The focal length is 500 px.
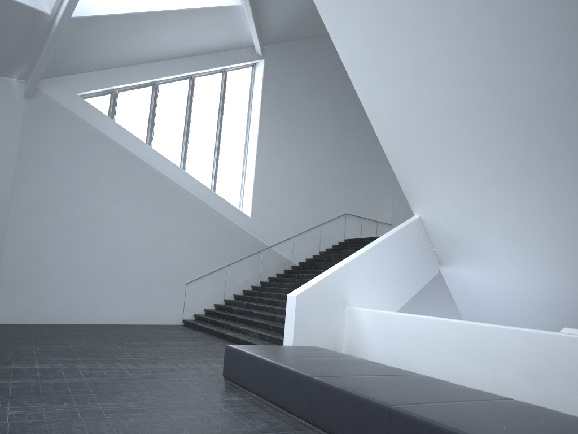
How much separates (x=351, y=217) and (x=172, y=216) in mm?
8776

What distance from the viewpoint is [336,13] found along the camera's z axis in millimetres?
10407

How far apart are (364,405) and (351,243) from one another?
52.4 ft

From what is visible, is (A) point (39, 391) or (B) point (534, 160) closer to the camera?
(A) point (39, 391)

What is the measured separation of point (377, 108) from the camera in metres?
11.9

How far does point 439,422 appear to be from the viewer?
137 inches

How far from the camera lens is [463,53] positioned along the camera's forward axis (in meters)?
8.55

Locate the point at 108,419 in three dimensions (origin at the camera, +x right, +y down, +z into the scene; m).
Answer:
(-1.77, 1.98, 4.89)

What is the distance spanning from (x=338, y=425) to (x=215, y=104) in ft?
47.8

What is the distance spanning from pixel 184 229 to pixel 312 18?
9.42 meters

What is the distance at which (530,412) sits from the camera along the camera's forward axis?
13.3 ft

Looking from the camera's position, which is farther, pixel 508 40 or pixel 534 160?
pixel 534 160

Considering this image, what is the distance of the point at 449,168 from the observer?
451 inches

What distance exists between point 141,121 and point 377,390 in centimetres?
1301

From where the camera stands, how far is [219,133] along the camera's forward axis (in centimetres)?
1738

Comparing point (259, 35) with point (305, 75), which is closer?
point (259, 35)

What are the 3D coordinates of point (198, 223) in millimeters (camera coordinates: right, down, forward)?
(-2885, 208, 16038)

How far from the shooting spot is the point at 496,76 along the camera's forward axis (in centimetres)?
837

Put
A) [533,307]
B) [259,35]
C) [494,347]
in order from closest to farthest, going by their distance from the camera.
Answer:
[494,347]
[533,307]
[259,35]

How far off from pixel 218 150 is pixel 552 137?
11291mm

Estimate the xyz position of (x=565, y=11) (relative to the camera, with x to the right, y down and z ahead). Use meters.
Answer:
(3.67, -2.73, 6.65)

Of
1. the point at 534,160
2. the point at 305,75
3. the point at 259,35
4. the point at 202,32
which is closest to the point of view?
the point at 534,160

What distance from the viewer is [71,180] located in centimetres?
1329
